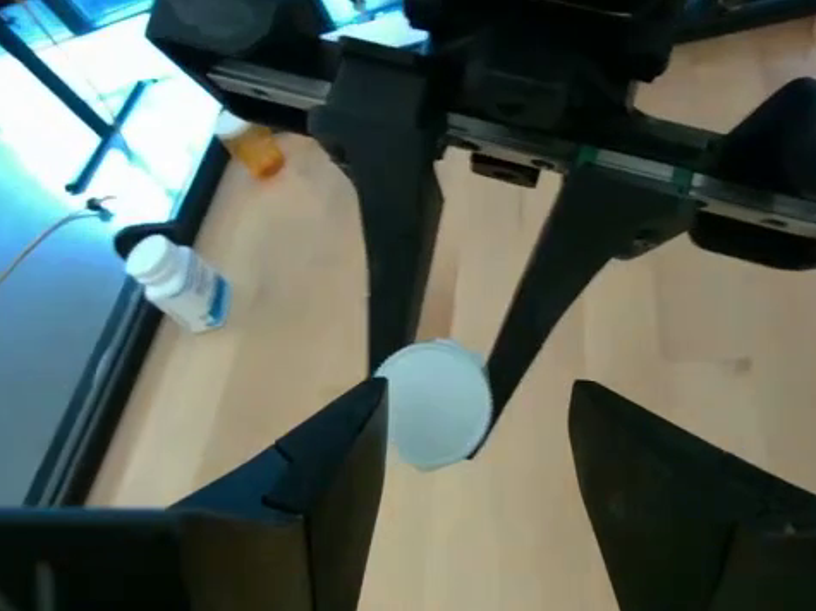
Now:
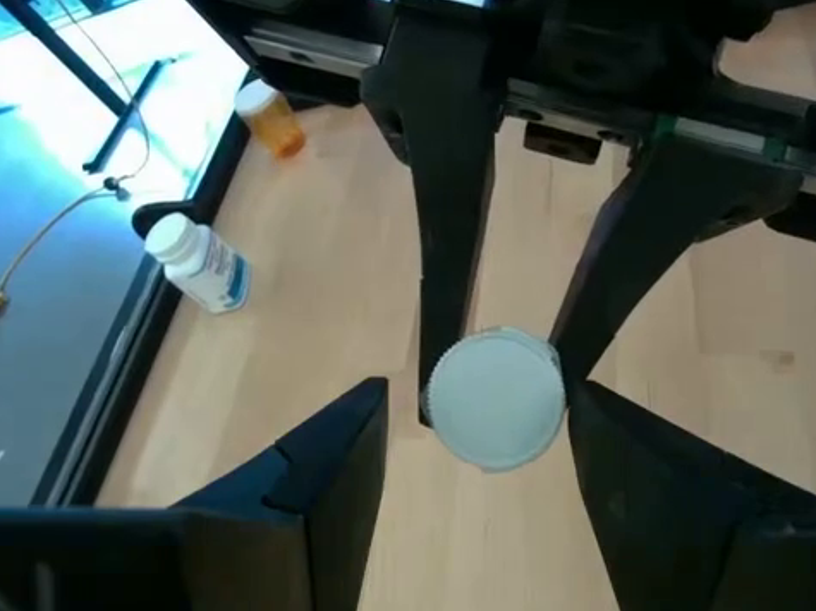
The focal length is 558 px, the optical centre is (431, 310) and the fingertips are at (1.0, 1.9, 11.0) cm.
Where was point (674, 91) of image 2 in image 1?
[593, 126]
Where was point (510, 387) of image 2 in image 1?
[440, 393]
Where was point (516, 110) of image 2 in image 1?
[456, 141]
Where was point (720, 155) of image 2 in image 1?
[627, 184]
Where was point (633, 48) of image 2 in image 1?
[546, 91]
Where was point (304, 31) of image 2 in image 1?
[262, 69]
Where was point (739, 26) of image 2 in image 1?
[642, 70]
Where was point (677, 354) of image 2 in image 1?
[643, 361]
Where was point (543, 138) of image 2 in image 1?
[488, 165]
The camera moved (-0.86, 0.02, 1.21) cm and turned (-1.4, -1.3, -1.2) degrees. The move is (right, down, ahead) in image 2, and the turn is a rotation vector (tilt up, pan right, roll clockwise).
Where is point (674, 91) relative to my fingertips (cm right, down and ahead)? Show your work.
In image 1: (593, 126)
Lens distortion: small
Corrected for the turn = (593, 126) rotated by (1.4, 1.3, 1.2) degrees = (612, 113)
Parallax in x = 612 - 674 = -62 px
Pixels from centre = 612 - 431 = 181 px
Depth = (focal length * move right - pixels from centre * move ahead) / parallax = (558 * (-0.86) - 181 * 1.21) / (-62) = (-479.88 - 219.01) / (-62) = -698.89 / (-62) = 11.3 cm
Right of the camera = (x - centre x) * depth / focal length = (674 - 431) * 11.3 / 558 = 4.9 cm
Down from the camera = (y - centre y) * depth / focal length = (91 - 310) * 11.3 / 558 = -4.4 cm
From the fingertips = (right, down, depth) - fingertips = (4.9, -4.4, 11.3) - (1.0, 1.9, 11.0) = (3.9, -6.3, 0.3) cm
Between the fingers? no
